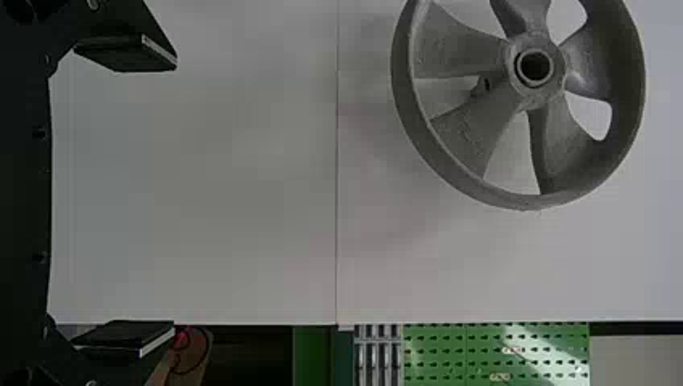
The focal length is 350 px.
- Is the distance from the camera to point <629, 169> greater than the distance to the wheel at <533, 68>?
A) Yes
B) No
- A
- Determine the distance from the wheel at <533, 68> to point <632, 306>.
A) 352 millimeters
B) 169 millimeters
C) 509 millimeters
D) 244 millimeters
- A
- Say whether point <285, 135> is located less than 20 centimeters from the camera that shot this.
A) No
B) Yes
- A
